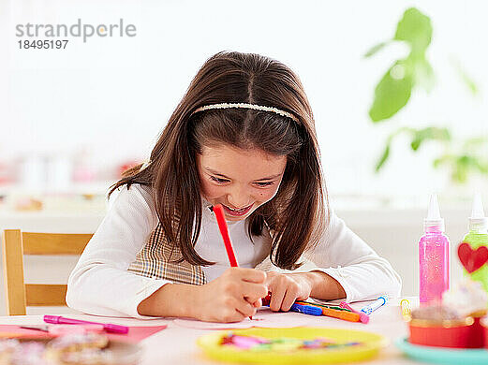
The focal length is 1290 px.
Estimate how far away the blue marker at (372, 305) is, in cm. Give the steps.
Edges: (362, 312), (387, 296)
Actual size across the line of sight ≈ 3.9 cm
Size in the image = √((387 - 362)² + (312 - 296)²) = 30 px
Depth = focal length · actual size / size in the image = 1290 · 3.9 / 30 = 167.7 cm
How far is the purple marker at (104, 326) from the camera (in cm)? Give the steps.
Edges: (43, 318), (129, 331)
Actual size across the line of sight ≈ 10.6 cm
Size in the image = √((129 - 43)² + (331 - 318)²) = 87 px
Depth = focal length · actual size / size in the image = 1290 · 10.6 / 87 = 157.2 cm
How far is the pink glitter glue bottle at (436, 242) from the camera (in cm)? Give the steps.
Edges: (434, 194), (433, 301)
Actual size across the line of sight ≈ 14.1 cm
Size in the image = √((434 - 433)² + (301 - 194)²) = 107 px
Depth = focal length · actual size / size in the image = 1290 · 14.1 / 107 = 170.0 cm
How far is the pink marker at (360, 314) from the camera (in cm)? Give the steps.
Edges: (340, 304), (369, 321)
Actual size across the line of sight ≈ 4.2 cm
Size in the image = √((369 - 340)² + (321 - 304)²) = 34 px
Depth = focal length · actual size / size in the image = 1290 · 4.2 / 34 = 159.4 cm
